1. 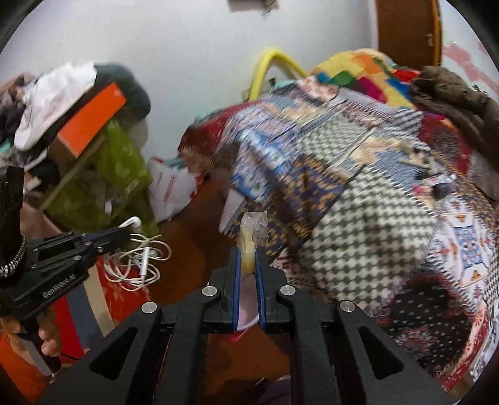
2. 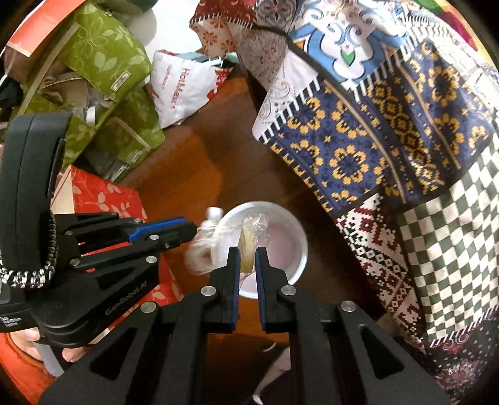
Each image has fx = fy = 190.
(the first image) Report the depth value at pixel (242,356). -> 21.0 inches.
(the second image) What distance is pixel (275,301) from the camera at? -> 2.9 inches.
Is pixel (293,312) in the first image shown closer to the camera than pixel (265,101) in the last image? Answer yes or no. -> Yes.
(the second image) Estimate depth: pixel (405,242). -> 5.6 inches.
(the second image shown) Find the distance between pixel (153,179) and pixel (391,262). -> 29.8 inches.
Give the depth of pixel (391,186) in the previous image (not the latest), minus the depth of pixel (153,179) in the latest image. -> -16.0 inches.
